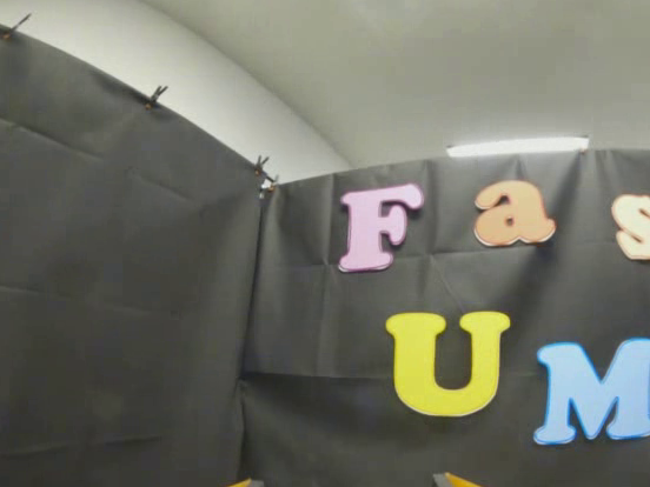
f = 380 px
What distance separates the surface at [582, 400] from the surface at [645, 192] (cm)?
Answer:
about 74.3 cm
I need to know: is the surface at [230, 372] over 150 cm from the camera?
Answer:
nope
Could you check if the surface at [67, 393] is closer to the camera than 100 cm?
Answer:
yep
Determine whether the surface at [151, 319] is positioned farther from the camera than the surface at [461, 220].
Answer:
nope
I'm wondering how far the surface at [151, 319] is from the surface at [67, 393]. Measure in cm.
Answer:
about 35.2 cm
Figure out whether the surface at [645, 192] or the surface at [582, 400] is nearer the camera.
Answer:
the surface at [582, 400]
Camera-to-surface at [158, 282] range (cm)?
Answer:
about 103.9 cm
